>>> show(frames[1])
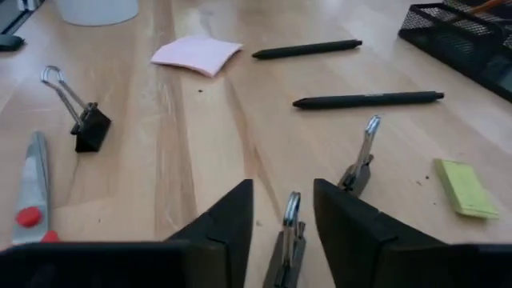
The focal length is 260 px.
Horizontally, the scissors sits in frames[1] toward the left.
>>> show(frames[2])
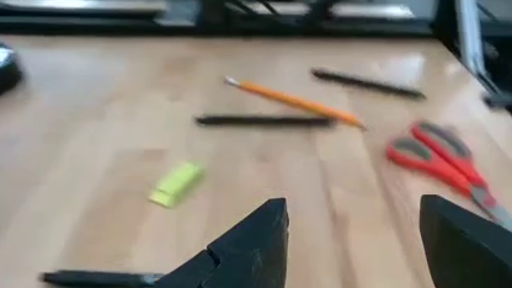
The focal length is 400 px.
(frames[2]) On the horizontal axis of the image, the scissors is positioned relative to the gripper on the right.
